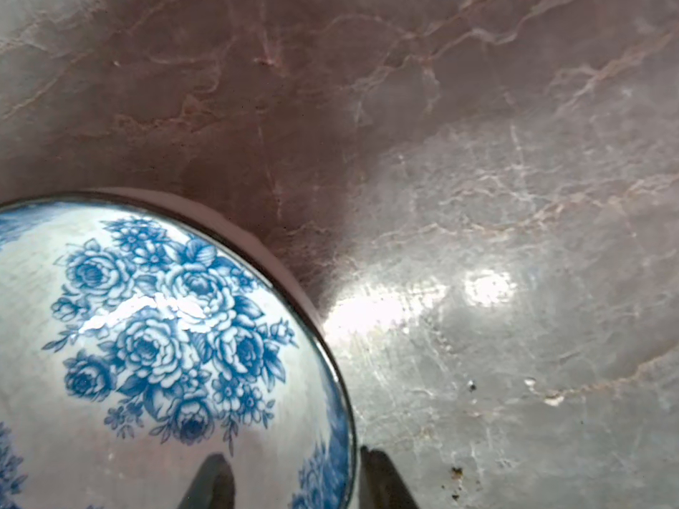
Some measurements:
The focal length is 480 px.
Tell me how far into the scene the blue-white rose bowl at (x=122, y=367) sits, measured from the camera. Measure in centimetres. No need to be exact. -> The depth is 17 centimetres.
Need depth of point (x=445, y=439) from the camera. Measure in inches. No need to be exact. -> The camera is 7 inches from point (x=445, y=439).
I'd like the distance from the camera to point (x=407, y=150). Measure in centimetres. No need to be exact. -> Roughly 15 centimetres from the viewpoint.
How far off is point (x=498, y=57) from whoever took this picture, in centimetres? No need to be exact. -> Its depth is about 13 centimetres.
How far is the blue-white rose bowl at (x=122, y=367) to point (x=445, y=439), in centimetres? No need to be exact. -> Around 12 centimetres.
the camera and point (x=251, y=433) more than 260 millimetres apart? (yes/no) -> No.
